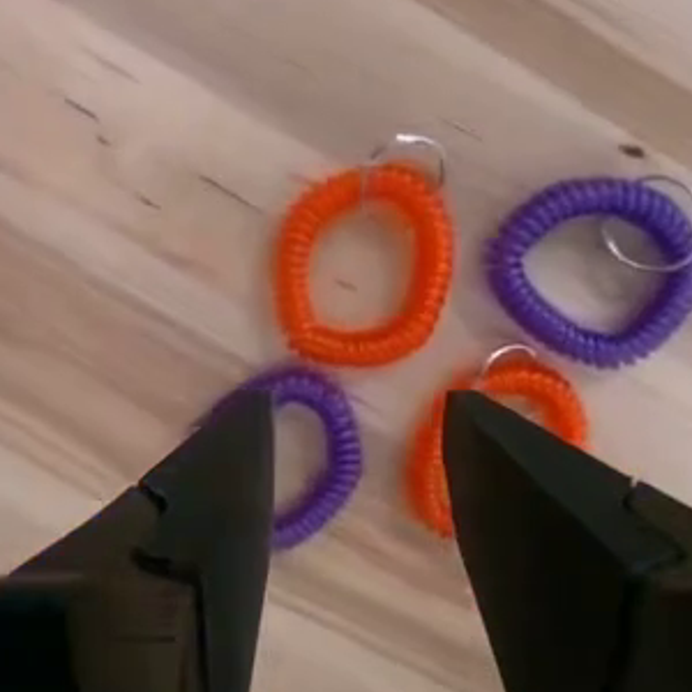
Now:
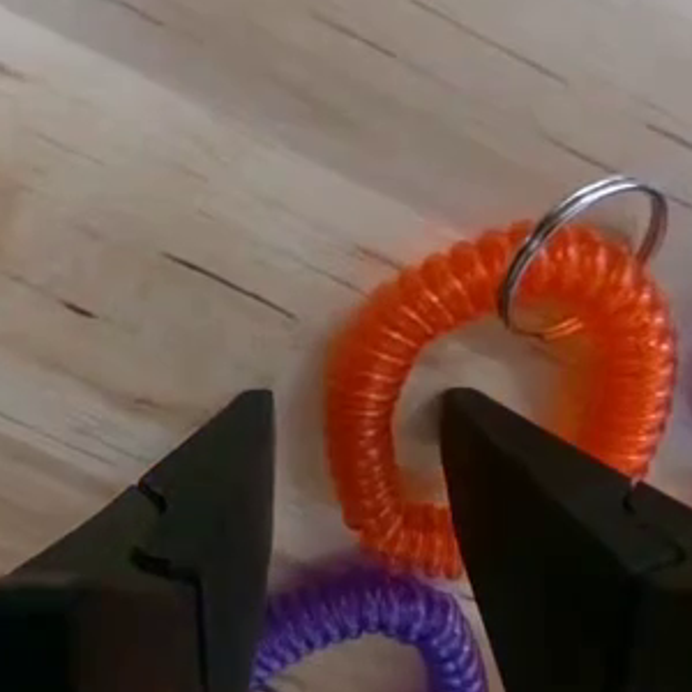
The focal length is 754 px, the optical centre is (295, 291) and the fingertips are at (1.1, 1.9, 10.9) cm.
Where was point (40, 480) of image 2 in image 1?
[115, 305]
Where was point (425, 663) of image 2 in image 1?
[324, 424]
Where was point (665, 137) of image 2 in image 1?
[449, 125]
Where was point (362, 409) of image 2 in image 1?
[291, 268]
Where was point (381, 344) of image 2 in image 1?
[301, 230]
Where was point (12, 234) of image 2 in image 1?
[120, 160]
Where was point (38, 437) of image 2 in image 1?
[118, 276]
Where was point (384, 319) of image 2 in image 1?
[302, 214]
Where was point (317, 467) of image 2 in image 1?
[267, 299]
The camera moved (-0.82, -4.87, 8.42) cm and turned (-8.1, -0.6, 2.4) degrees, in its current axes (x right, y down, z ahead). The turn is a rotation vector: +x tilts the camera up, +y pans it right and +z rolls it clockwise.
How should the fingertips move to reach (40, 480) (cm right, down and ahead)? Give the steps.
In image 1: (115, 305)
Lens distortion: small
Corrected for the turn = (115, 305) rotated by (8.1, 0.6, -2.4) degrees = (121, 205)
Disparity in y = 205 − 480 = -275 px
Pixels from centre = 205 − 291 = -86 px
Depth = (focal length × move down − pixels from centre × move ahead) ÷ disparity = (754 × (-4.87) − (-86) × 8.42) ÷ (-275) = (-3671.98 − (-724.12)) ÷ (-275) = -2947.86 ÷ (-275) = 10.7 cm
Right of the camera = (x − centre x) × depth ÷ focal length = (40 − 295) × 10.7 ÷ 754 = -3.6 cm
Down from the camera = (y − centre y) × depth ÷ focal length = (480 − 291) × 10.7 ÷ 754 = 2.7 cm
From the fingertips = (right, down, depth) − fingertips = (-3.6, 2.7, 10.7) − (1.1, 1.9, 10.9) = (-4.7, 0.8, -0.2) cm
Would closing now pinch that exact spot? maybe
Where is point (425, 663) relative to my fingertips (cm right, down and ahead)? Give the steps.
In image 1: (324, 424)
Lens distortion: small
Corrected for the turn = (324, 424) rotated by (8.1, 0.6, -2.4) degrees = (335, 315)
Disparity in y = 315 − 663 = -348 px
Pixels from centre = 315 − 291 = 24 px
Depth = (focal length × move down − pixels from centre × move ahead) ÷ disparity = (754 × (-4.87) − 24 × 8.42) ÷ (-348) = (-3671.98 − 202.08) ÷ (-348) = -3874.06 ÷ (-348) = 11.1 cm
Right of the camera = (x − centre x) × depth ÷ focal length = (425 − 295) × 11.1 ÷ 754 = 1.9 cm
Down from the camera = (y − centre y) × depth ÷ focal length = (663 − 291) × 11.1 ÷ 754 = 5.5 cm
From the fingertips = (right, down, depth) − fingertips = (1.9, 5.5, 11.1) − (1.1, 1.9, 10.9) = (0.8, 3.6, 0.2) cm
Would closing now pinch that exact spot? no
